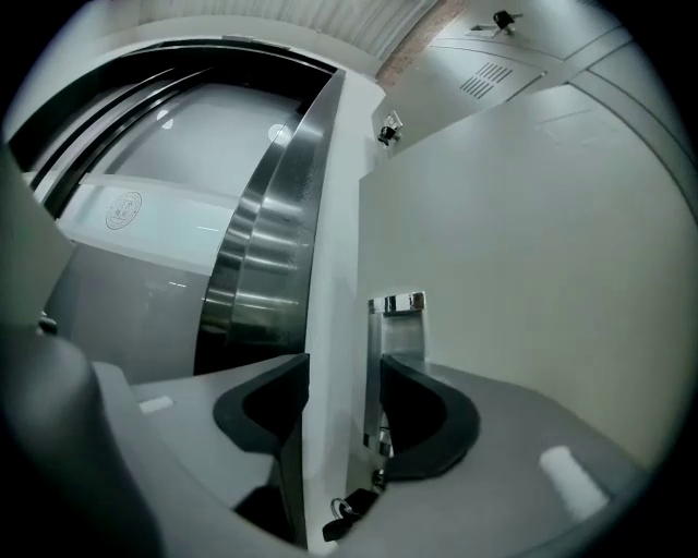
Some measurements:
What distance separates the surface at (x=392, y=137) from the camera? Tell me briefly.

Roughly 10.1in.

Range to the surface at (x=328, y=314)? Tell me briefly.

Its depth is about 7.3in.

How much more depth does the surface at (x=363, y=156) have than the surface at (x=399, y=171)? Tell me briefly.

The surface at (x=363, y=156) sits 8.0in further back.

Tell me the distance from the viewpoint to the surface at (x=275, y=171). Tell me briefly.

Approximately 8.0in.

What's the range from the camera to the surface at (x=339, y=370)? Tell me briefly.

It's 6.7in away.

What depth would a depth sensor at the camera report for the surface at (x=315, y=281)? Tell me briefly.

I'd estimate 7.4in.

